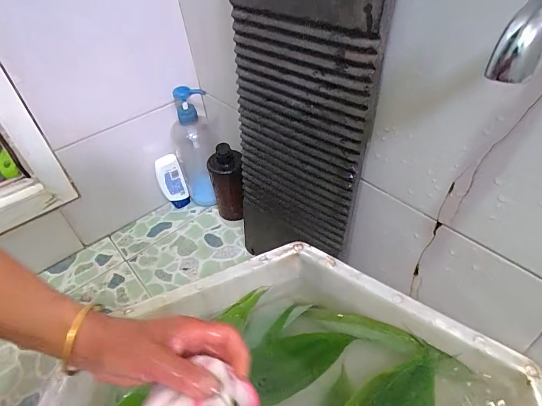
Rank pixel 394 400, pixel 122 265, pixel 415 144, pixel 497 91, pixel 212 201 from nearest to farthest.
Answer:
pixel 497 91, pixel 415 144, pixel 394 400, pixel 122 265, pixel 212 201

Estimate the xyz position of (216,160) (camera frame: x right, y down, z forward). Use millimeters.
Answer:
(-105, -83, 693)

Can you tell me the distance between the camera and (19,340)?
0.969 feet

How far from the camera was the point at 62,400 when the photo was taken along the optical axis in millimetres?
411

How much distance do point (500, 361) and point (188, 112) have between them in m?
0.601

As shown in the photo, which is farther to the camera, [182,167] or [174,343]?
[182,167]

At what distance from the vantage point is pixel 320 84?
394 millimetres

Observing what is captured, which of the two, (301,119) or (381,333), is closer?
(301,119)

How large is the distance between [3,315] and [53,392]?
0.183m

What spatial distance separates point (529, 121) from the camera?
286 mm

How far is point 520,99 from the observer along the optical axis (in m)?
0.284

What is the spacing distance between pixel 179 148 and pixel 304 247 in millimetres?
358

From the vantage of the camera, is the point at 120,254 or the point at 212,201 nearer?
the point at 120,254

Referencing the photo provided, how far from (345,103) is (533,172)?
0.183 metres

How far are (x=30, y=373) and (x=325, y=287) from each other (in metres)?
0.474

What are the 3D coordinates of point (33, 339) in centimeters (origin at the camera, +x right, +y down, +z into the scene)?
(-19.5, 11.2, 29.4)

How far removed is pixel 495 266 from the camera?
1.261 feet

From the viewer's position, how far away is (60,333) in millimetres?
289

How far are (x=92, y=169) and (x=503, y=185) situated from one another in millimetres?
756

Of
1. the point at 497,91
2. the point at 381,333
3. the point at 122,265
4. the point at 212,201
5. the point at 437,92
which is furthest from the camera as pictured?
the point at 212,201

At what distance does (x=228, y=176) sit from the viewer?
68.7 cm

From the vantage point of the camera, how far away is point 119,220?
2.852ft

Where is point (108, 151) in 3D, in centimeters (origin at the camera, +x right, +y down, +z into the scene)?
(-34.5, -10.9, 75.9)
